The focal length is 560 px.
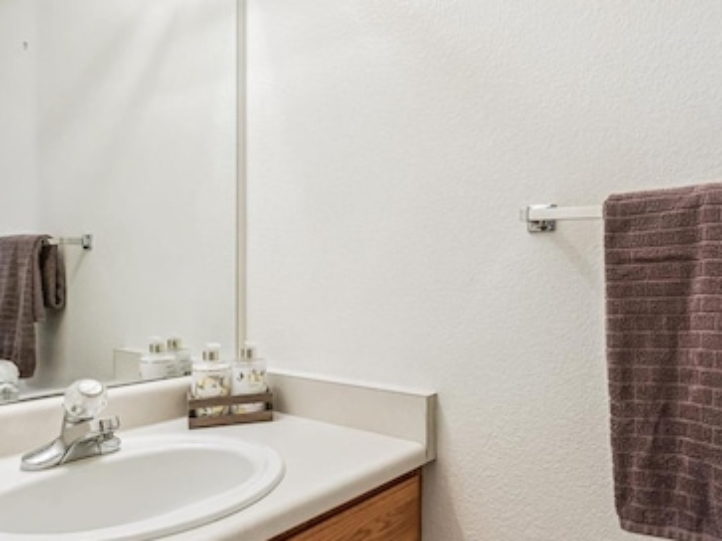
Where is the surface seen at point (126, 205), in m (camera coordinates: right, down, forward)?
(-0.53, -0.15, 1.40)

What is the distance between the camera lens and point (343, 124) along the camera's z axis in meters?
1.26

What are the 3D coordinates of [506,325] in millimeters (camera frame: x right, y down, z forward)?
(269, 100, 999)

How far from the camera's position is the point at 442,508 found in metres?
1.09

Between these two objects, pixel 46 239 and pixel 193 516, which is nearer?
pixel 193 516

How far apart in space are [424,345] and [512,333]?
0.20 m

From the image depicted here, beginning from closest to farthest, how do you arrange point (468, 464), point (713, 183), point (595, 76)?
1. point (713, 183)
2. point (595, 76)
3. point (468, 464)

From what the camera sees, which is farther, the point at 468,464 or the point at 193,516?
the point at 468,464

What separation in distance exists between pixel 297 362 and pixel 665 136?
3.03 feet

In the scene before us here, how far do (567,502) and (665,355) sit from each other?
1.08 ft

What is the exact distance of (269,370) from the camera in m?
1.40

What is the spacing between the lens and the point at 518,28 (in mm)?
982

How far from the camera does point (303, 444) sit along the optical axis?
3.69 feet

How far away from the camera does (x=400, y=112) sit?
3.77ft

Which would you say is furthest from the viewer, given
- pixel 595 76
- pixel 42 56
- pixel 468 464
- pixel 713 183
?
pixel 42 56

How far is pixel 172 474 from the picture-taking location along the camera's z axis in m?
1.13

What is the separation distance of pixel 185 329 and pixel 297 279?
12.6 inches

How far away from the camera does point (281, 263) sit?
1.40 meters

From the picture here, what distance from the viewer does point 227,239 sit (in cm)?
150

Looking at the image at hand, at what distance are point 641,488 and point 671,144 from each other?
520 millimetres

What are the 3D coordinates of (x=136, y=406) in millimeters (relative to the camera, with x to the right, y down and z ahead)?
(-470, 292, 1298)

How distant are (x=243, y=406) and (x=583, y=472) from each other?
74 cm

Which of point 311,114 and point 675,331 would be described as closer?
point 675,331
